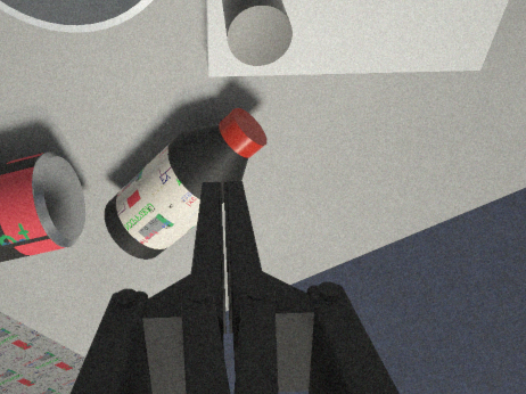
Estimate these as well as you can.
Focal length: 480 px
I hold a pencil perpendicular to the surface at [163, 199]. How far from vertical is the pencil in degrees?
34 degrees.
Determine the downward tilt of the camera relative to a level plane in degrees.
44 degrees.
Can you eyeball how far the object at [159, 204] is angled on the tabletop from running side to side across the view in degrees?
44 degrees.
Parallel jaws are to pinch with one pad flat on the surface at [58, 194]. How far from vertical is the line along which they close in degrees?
90 degrees.
